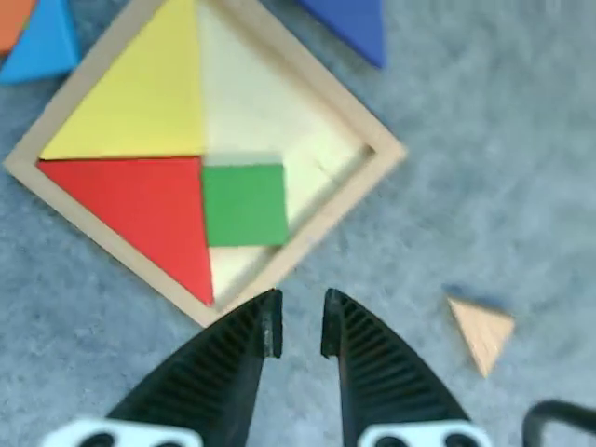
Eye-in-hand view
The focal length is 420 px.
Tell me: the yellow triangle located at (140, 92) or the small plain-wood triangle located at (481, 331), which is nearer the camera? The yellow triangle, by the look of it.
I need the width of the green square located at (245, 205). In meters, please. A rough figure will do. 0.04 meters
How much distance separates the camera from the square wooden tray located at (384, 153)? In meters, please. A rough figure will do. Roughly 0.18 meters.
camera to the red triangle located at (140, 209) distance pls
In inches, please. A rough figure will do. That's 7 inches.
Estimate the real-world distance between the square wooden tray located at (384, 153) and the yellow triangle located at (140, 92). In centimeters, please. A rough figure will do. That's roughly 10 centimeters.
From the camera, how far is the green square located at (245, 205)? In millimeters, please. 178 millimeters from the camera.
